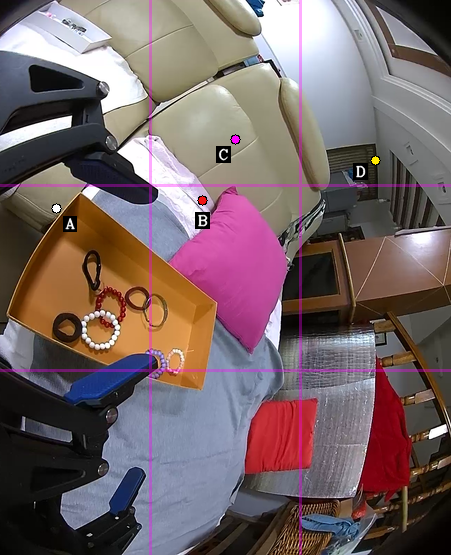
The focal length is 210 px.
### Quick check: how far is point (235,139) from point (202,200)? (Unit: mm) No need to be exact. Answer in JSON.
{"value_mm": 224}

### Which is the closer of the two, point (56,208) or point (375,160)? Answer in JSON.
{"value": "point (56,208)"}

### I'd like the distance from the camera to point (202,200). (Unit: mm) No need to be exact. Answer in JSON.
{"value_mm": 631}

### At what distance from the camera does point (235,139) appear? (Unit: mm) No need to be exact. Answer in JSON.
{"value_mm": 549}

